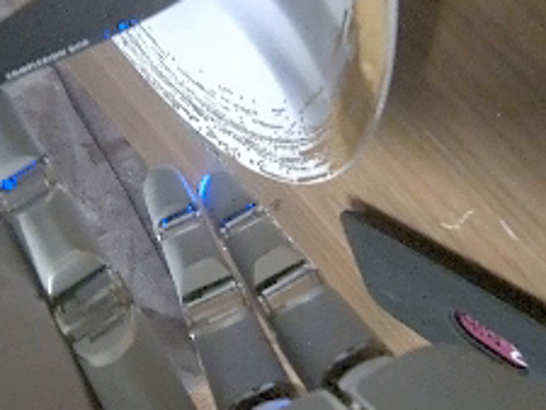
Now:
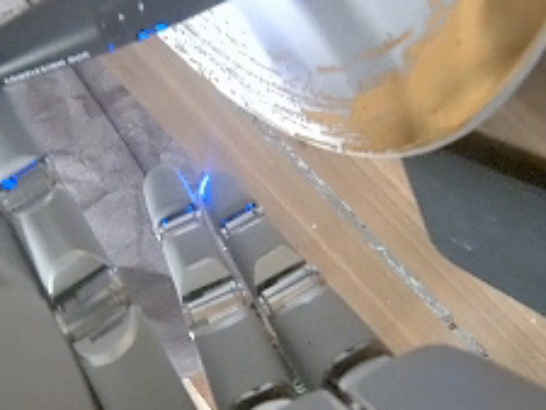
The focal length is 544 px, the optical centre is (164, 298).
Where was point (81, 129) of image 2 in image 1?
[84, 173]
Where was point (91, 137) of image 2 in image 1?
[93, 180]
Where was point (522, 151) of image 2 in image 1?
[419, 232]
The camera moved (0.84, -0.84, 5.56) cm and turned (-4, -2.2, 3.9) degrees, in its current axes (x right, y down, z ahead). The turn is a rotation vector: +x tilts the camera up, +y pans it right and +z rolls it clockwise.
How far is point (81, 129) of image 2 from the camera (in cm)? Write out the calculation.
Match in image 1: (84, 173)
Lens distortion: small, but non-square pixels can throw off triangulation
Estimated depth: about 57.4 cm
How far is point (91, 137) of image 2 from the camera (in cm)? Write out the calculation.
Match in image 1: (93, 180)
Lens distortion: small, but non-square pixels can throw off triangulation
Estimated depth: about 57.3 cm
